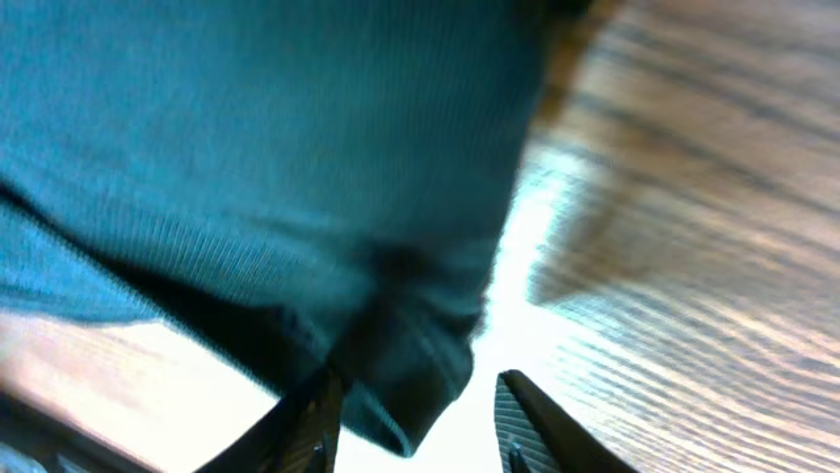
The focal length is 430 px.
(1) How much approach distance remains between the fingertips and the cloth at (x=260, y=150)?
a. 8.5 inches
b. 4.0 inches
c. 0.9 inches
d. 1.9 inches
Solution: c
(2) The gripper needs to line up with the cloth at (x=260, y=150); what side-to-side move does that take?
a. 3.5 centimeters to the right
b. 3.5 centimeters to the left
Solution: b
